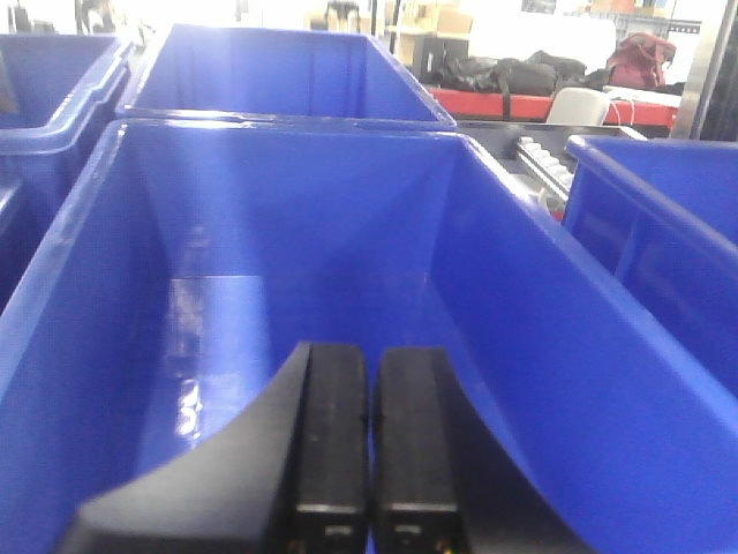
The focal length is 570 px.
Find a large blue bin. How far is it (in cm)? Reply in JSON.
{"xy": [203, 72], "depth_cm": 93.2}
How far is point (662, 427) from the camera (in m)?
0.307
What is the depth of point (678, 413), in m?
0.296
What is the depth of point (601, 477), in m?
0.356
